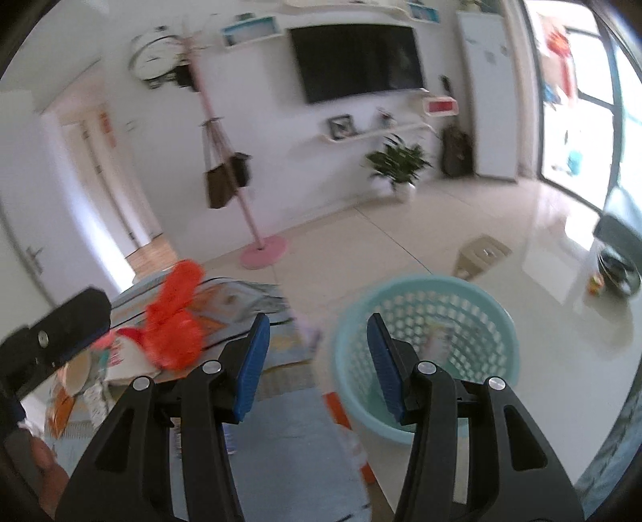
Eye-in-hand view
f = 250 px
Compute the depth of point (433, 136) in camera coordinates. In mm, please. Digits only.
1895
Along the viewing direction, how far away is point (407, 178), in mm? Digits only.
1759
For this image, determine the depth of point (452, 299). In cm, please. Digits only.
37.0
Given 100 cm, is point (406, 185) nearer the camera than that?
no
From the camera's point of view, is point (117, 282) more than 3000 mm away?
no
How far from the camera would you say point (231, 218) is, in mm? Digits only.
1778
